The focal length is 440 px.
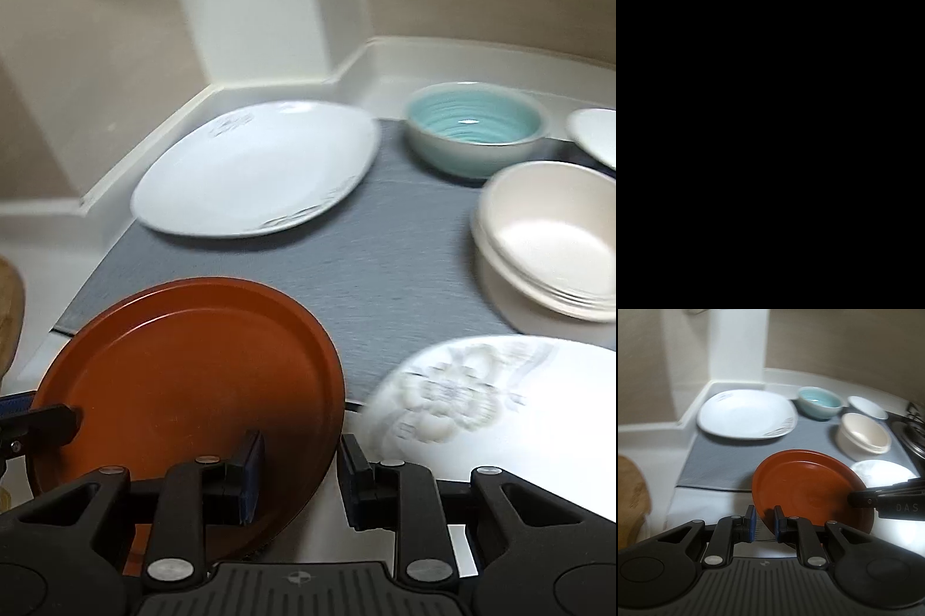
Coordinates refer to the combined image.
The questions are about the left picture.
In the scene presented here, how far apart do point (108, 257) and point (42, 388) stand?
212 millimetres

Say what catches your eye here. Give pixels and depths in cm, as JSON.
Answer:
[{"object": "orange plate", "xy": [188, 381], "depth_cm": 18.4}, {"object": "flowered white plate", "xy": [570, 434], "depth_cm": 18.4}]

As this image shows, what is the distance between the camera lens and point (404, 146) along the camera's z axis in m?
0.38

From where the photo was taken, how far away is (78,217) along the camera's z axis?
0.34m

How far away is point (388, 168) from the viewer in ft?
1.20

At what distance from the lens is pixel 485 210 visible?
0.767ft

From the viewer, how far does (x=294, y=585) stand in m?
0.05

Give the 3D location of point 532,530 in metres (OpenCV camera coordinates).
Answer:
(0.039, 0.037, 0.061)

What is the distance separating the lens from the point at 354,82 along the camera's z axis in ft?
1.48

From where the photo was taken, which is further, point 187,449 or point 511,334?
point 511,334

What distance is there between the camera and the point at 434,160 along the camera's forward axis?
32.6 centimetres

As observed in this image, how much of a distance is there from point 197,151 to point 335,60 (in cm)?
17.5

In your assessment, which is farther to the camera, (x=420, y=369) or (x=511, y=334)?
(x=511, y=334)

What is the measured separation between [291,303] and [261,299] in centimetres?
1.4

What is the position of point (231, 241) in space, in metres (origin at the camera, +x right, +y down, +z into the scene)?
(-0.060, -0.053, 0.341)

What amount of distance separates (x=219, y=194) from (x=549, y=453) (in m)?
0.33

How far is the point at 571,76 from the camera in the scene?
1.324 ft

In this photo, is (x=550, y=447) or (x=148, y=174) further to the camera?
(x=148, y=174)
